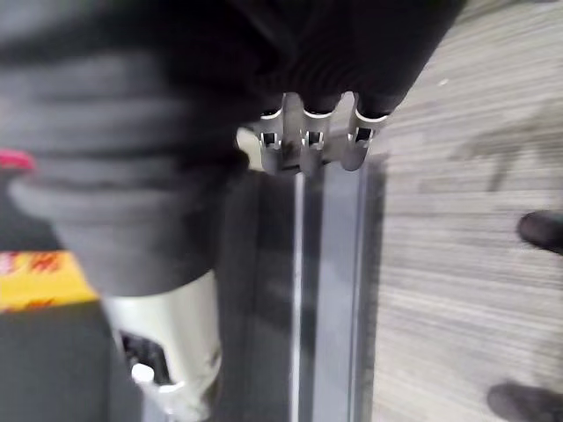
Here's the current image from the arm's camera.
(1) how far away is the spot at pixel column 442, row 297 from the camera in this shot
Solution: 570mm.
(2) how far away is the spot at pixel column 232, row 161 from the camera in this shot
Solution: 72mm.
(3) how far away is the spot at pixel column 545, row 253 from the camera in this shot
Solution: 466mm.
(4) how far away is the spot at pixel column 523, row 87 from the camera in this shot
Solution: 488mm.
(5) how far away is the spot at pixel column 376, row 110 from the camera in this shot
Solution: 101mm.
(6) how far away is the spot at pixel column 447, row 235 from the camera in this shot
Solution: 571mm.
